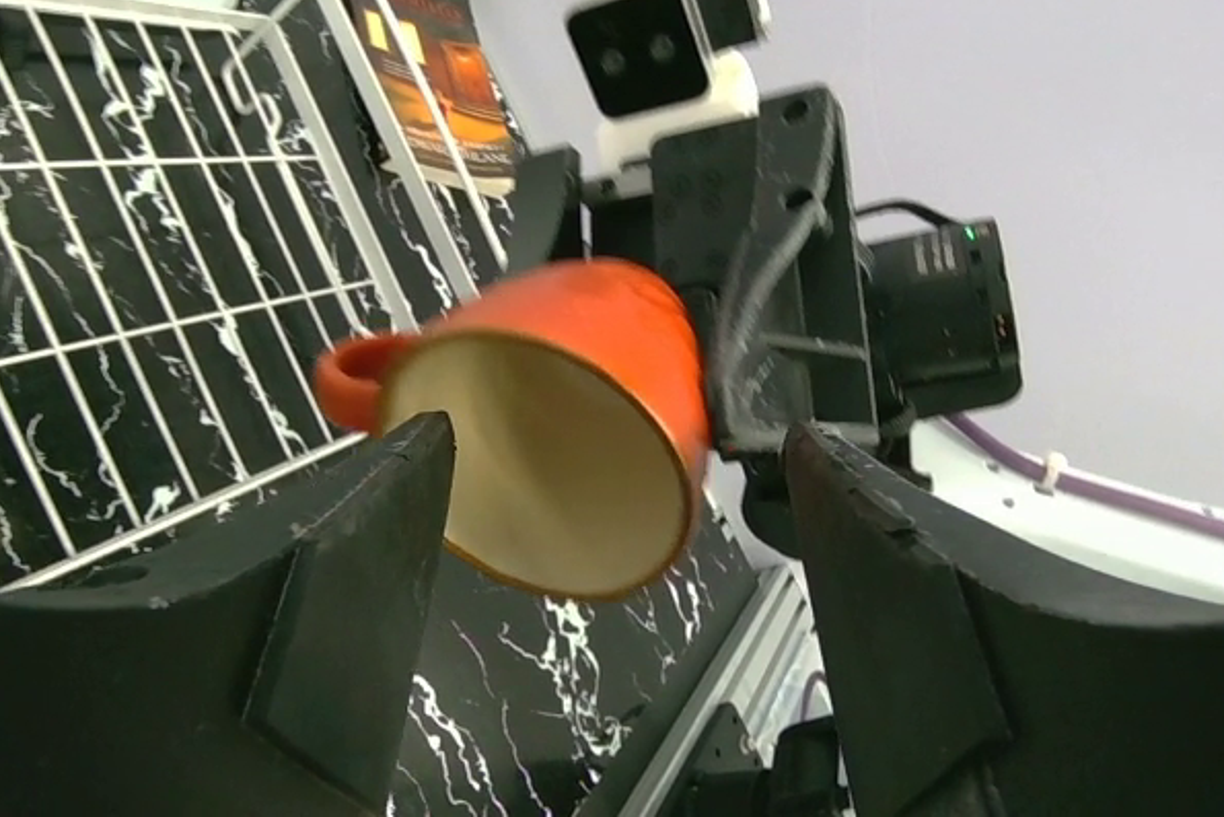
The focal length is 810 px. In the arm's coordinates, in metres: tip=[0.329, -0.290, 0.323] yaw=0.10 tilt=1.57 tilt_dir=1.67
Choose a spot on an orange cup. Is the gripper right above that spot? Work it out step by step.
Orange cup: pixel (562, 375)
Where the gripper would land: (622, 434)
Error right in the image: about -0.017 m
Error up in the image: about 0.005 m
Image right, in the arm's axes = (cos(yaw), sin(yaw)) = (cos(0.10), sin(0.10)) = (0.995, 0.100)
Image up, in the arm's axes = (-sin(yaw), cos(yaw)) = (-0.100, 0.995)
Move = error right * image right + error up * image up = -0.017 * (0.995, 0.100) + 0.005 * (-0.100, 0.995) = (-0.017, 0.003) m
New position = tip + move = (0.329, -0.290) + (-0.017, 0.003) = (0.312, -0.287) m
Length of the move = sqrt((-0.017)^2 + 0.003^2) = 0.017 m
Lined up (within 0.02 m)? 0.017 < 0.02, so yes
